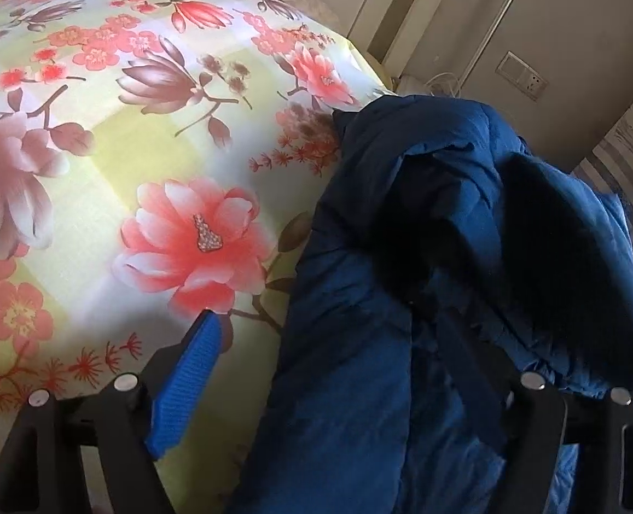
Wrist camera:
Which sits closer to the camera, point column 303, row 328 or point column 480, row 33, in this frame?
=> point column 303, row 328
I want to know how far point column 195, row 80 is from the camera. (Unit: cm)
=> 18
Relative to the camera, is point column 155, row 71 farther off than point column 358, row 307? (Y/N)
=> Y
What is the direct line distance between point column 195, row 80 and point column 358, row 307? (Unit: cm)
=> 17
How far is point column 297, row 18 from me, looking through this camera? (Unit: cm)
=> 30
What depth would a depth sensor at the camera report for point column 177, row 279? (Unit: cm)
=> 14
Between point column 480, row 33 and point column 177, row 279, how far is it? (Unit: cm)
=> 106
